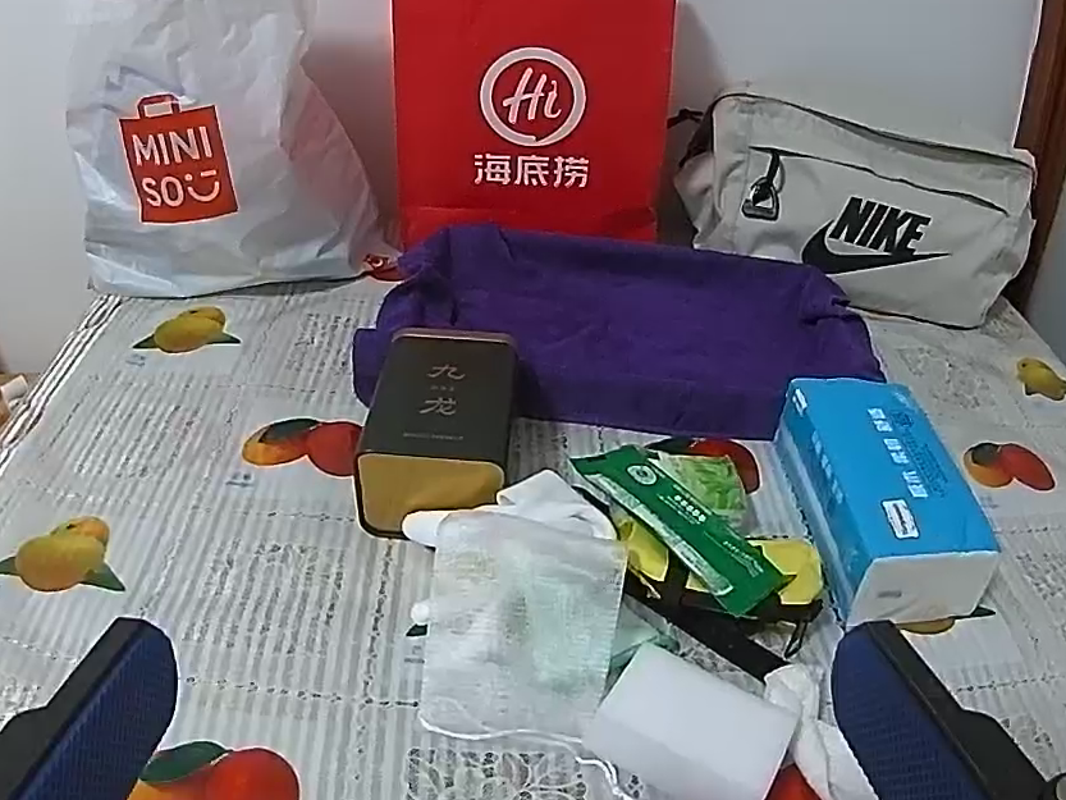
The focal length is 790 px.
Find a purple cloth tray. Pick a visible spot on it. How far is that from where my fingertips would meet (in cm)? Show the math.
Where the fingertips would meet: at (505, 606), depth: about 13.1 cm
Purple cloth tray: at (680, 341), depth: about 60.6 cm
Ahead = object depth - fingertip depth = 60.6 - 13.1 = 47.5 cm
Right of the fingertips: about 13.6 cm
Down from the fingertips: about -8.2 cm
Total distance = sqrt(ahead^2 + right^2 + down^2) = sqrt(47.5^2 + 13.6^2 + (-8.2)^2) = 50.1 cm
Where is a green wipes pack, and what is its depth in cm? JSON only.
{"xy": [630, 480], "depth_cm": 42.4}
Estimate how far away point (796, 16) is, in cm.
69.0
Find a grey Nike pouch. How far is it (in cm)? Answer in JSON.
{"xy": [920, 225], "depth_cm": 62.7}
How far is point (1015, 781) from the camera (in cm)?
6.6
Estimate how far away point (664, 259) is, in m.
0.667
